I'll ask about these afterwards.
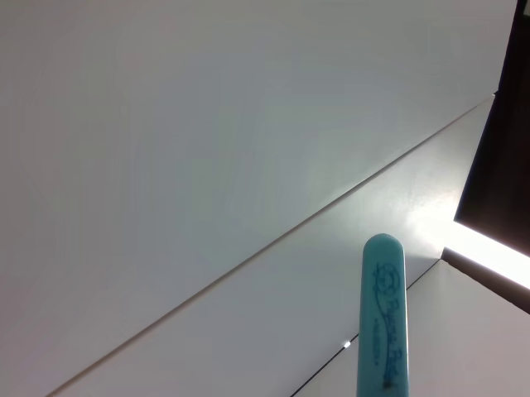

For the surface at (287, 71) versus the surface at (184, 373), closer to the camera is the surface at (287, 71).
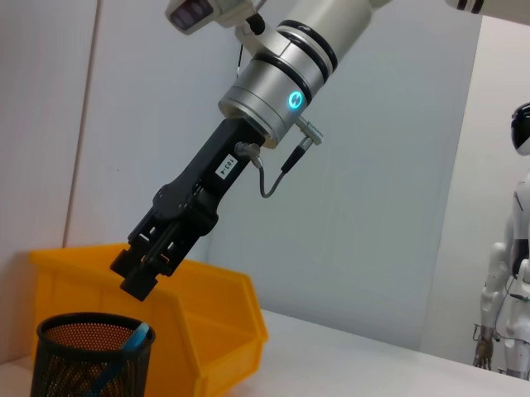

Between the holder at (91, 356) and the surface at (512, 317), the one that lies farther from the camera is the surface at (512, 317).
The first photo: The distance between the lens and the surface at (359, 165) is 63 cm.
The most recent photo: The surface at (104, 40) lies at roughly 58 cm from the camera.
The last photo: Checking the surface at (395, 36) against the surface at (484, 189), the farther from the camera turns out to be the surface at (484, 189).
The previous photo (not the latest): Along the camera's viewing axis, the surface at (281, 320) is 70 cm out.
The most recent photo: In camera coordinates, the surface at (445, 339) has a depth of 224 cm.
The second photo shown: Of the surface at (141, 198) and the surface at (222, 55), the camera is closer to the surface at (141, 198).
